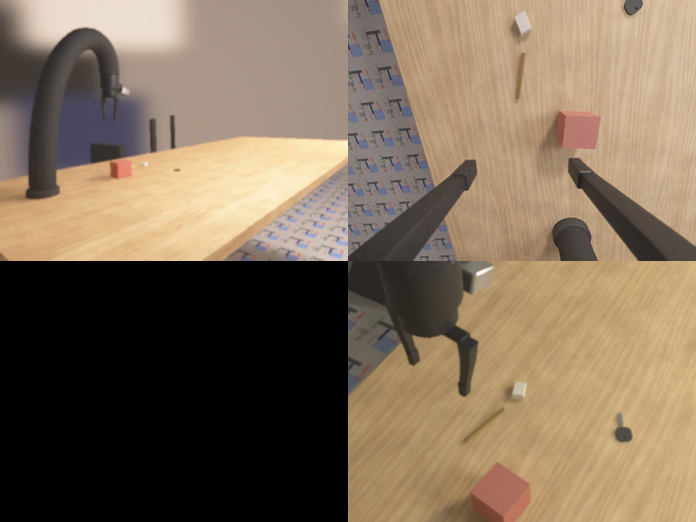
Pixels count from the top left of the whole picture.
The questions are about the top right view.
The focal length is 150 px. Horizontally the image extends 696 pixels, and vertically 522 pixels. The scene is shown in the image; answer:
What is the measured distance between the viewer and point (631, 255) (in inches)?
15.30

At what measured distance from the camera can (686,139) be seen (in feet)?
0.990

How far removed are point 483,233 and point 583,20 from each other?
512mm

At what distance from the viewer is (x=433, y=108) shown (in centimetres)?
30.6

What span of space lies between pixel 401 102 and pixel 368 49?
41.1 centimetres

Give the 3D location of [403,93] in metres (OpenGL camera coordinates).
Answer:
(-0.915, 0.281, -1.166)

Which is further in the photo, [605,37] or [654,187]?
[654,187]

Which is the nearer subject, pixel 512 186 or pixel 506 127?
pixel 506 127

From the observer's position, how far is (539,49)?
0.269 meters

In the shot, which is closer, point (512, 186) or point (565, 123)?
point (565, 123)

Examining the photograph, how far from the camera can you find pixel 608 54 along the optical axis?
0.874 feet

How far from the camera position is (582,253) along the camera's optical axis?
291mm

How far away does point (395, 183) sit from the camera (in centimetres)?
139.3

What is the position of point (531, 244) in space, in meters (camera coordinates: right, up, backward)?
(0.026, -0.296, -0.393)

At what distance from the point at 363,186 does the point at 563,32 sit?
80.99 inches

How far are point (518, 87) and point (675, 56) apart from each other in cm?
27.7

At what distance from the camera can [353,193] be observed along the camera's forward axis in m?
1.444

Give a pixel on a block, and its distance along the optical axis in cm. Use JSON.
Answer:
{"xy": [577, 129], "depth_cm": 24.8}
